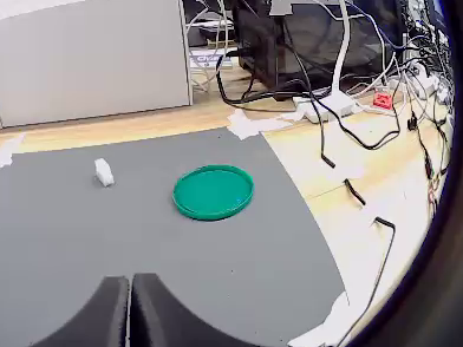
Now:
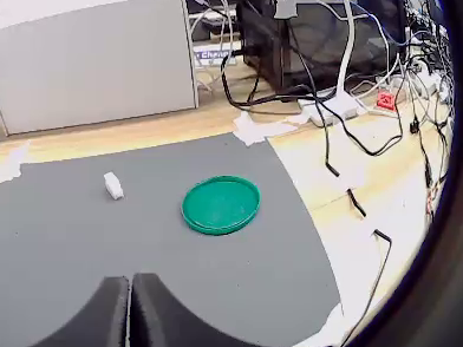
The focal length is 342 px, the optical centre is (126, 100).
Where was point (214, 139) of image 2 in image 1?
[207, 133]
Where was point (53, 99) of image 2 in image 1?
[49, 92]
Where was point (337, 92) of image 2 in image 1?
[332, 90]
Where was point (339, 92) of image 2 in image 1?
[334, 90]
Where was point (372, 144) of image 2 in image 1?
[369, 138]
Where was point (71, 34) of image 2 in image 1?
[69, 27]
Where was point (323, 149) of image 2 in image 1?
[318, 143]
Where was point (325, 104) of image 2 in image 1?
[321, 101]
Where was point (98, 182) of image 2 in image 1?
[89, 170]
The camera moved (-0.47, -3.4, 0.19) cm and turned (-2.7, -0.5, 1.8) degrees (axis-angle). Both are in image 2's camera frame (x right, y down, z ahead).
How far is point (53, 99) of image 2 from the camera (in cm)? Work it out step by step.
In image 1: (49, 92)
Lens distortion: small
With the camera's turn undone = (49, 92) rotated by (2.7, 0.5, -1.8) degrees = (52, 78)
Shift in y = 78 - 99 = -21 px
Pixels from centre = 78 - 100 = -22 px
Depth = (focal length * move down - pixels from centre * move ahead) / shift = (342 * (-3.4) - (-22) * 0.19) / (-21) = (-1162.8 - (-4.18)) / (-21) = -1158.62 / (-21) = 55.2 cm
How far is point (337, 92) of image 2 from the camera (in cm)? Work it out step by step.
In image 1: (332, 90)
Lens distortion: too large to triangulate
Depth: about 43.0 cm
